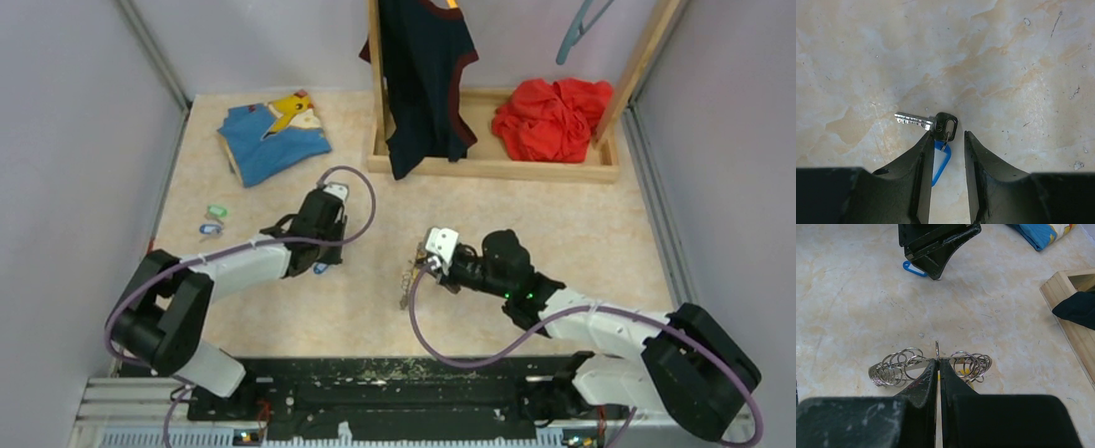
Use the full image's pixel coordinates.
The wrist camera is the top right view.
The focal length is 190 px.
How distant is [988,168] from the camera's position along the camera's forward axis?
0.256 ft

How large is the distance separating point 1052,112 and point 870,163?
0.162 meters

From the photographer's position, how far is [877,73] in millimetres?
153

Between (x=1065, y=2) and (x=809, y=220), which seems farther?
(x=1065, y=2)

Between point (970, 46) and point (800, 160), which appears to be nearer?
point (970, 46)

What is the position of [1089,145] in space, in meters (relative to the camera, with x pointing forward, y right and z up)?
(0.158, 0.122, -0.029)

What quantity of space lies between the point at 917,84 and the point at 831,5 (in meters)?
0.088

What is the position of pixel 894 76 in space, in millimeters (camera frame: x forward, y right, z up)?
(152, -41, 29)

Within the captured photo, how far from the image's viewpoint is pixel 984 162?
0.086m

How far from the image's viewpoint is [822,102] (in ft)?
0.524

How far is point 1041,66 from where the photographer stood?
0.479ft

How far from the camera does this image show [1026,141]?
0.523ft

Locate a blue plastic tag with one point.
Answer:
(940, 162)

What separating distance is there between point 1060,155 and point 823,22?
221 mm

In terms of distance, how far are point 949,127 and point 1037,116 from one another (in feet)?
0.241

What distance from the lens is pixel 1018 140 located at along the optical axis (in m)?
0.159

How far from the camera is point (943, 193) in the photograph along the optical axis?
0.567ft
